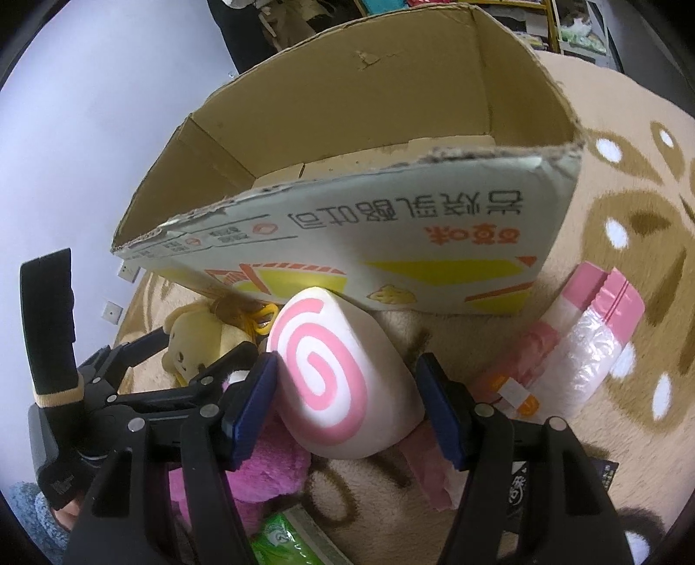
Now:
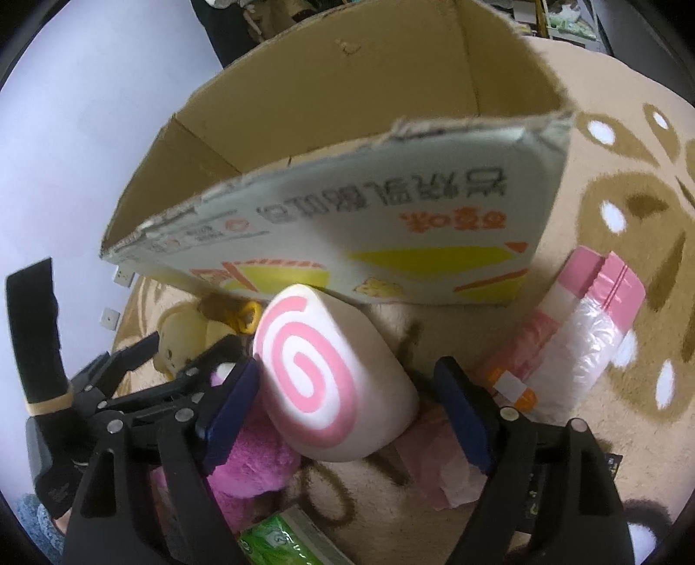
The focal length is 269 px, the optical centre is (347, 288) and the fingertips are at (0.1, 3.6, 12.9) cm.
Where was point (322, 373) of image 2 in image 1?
[335, 372]
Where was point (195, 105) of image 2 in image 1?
[211, 106]
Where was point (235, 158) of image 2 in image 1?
[247, 160]
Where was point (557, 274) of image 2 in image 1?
[562, 288]
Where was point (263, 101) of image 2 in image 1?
[280, 106]
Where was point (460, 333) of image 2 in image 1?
[467, 341]
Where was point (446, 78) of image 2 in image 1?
[460, 95]
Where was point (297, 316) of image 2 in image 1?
[313, 318]
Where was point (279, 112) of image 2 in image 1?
[295, 118]
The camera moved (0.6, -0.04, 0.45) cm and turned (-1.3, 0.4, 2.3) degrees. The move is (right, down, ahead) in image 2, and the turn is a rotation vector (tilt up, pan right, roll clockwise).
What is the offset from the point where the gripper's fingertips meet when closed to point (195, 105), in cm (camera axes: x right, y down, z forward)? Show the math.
Match in image 1: (211, 106)
Lens distortion: too large to triangulate
Depth by eye ≈ 16.1 cm
Right of the camera ≈ -12.9 cm
Down from the camera ≈ -15.6 cm
Offset = (right, down, depth) - fingertips = (-12.9, -15.6, 16.1) - (0.1, 3.6, 12.9) = (-13.0, -19.2, 3.2) cm
Would the fingertips close on that exact spot? no
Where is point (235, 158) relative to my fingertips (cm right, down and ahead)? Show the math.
Match in image 1: (247, 160)
Lens distortion: too large to triangulate
Depth by eye ≈ 23.2 cm
Right of the camera ≈ -11.4 cm
Down from the camera ≈ -13.2 cm
Offset = (right, down, depth) - fingertips = (-11.4, -13.2, 23.2) - (0.1, 3.6, 12.9) = (-11.5, -16.8, 10.3) cm
Would the fingertips close on that exact spot? no
